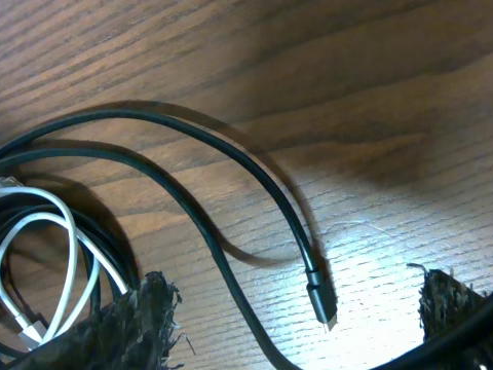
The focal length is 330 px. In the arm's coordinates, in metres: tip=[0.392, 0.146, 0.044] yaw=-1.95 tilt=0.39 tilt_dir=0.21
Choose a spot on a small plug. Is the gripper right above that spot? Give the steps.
Small plug: at (318, 288)
Going straight down, the gripper lands at: (315, 254)
Offset right in the picture ≈ 0.001 m
Offset up in the picture ≈ -0.014 m
Picture right, in the arm's axes = (cos(yaw), sin(yaw)) = (cos(-1.95), sin(-1.95)) = (-0.370, -0.929)
Picture up, in the arm's axes = (-sin(yaw), cos(yaw)) = (0.929, -0.370)
Move = offset right × picture right + offset up × picture up = 0.001 × (-0.370, -0.929) + (-0.014) × (0.929, -0.370) = (-0.013, 0.004) m
Target = tip + move = (0.392, 0.146) + (-0.013, 0.004) = (0.379, 0.150) m
Distance to move = √((-0.013)² + 0.004²) = 0.014 m
Lined up (within 0.02 m)? 0.014 < 0.02, so yes
